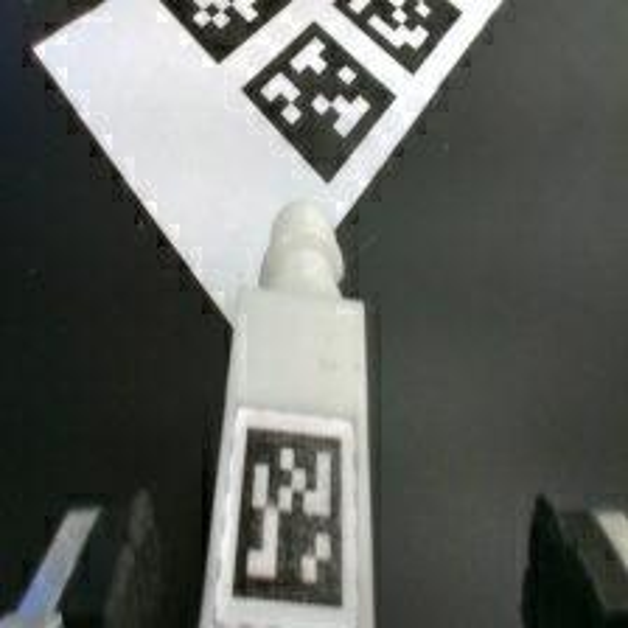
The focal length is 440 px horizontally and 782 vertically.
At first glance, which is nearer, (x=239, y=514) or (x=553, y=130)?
(x=239, y=514)

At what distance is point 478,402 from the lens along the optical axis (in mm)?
135

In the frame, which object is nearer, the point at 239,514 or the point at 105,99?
the point at 239,514

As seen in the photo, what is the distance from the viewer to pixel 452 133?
18.7 centimetres

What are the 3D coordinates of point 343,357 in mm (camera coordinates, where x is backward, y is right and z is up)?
(-100, 6, -6)

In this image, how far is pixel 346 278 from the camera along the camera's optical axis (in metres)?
0.151

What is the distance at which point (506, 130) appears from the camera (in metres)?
0.191

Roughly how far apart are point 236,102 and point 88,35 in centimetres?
7.0

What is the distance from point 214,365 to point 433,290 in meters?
0.074

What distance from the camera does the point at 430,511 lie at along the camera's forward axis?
0.395 feet

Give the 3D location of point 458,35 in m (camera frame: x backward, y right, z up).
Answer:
(-0.218, 0.069, 0.076)

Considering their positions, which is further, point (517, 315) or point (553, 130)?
point (553, 130)

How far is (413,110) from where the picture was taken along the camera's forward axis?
191 millimetres

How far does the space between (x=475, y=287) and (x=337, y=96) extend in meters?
0.076

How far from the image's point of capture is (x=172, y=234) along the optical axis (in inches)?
6.02

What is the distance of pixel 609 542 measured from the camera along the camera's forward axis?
7.1 centimetres

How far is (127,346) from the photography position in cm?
13.4

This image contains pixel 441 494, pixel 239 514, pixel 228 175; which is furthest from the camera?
pixel 228 175

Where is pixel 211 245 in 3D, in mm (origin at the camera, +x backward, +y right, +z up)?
(-152, -37, 12)

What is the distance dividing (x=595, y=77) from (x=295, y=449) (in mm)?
201

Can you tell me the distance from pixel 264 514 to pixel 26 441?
0.252ft

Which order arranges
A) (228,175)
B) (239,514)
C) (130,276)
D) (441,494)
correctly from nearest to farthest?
(239,514), (441,494), (130,276), (228,175)
